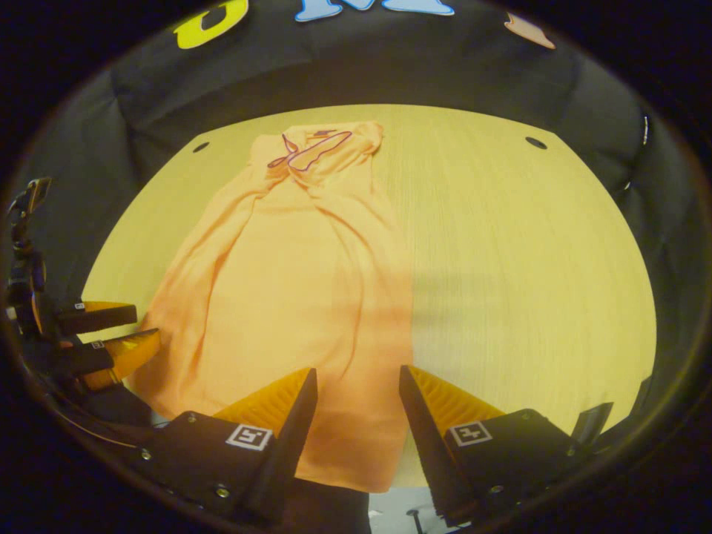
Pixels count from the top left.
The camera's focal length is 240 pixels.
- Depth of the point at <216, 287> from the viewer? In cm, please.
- 22.0 centimeters
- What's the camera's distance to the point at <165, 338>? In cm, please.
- 18.3 centimeters
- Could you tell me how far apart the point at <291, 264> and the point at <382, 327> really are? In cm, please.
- 11.3 centimeters
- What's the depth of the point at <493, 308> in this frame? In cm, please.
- 18.9 centimeters
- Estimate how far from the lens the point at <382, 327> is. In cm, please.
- 19.0 centimeters
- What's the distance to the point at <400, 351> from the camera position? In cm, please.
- 17.7 centimeters
